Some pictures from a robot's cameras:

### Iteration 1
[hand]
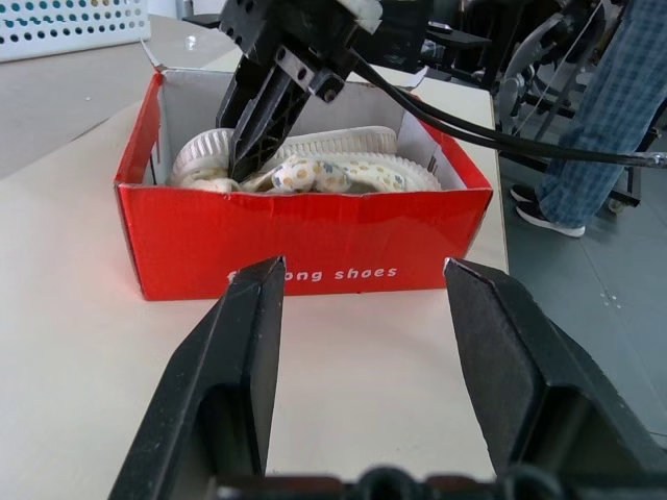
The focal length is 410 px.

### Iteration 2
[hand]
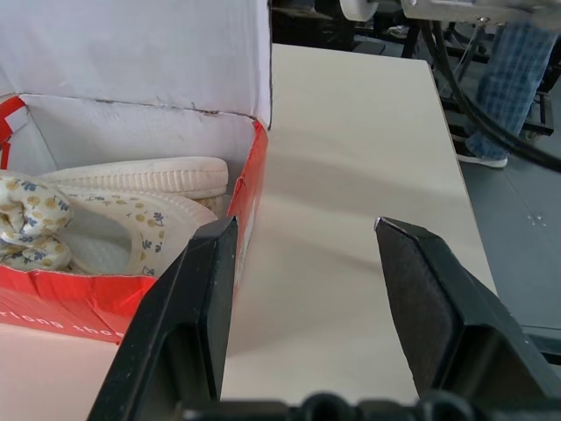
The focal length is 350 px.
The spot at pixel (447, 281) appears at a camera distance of 66 mm.
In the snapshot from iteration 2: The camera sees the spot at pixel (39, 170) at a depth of 282 mm.
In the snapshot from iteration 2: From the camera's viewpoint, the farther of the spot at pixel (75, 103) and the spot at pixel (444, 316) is the spot at pixel (75, 103).
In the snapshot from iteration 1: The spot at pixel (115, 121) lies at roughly 402 mm from the camera.
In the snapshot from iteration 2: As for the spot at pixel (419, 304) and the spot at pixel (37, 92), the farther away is the spot at pixel (37, 92).
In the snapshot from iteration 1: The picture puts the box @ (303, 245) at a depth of 223 mm.
